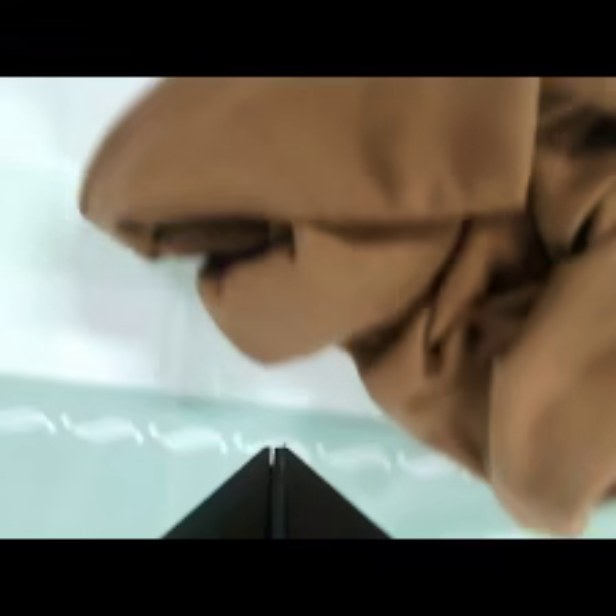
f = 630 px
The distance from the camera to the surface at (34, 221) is 244 mm.
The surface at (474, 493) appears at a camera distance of 294 mm.
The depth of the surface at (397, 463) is 287 mm.
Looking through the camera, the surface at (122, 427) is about 271 mm away.
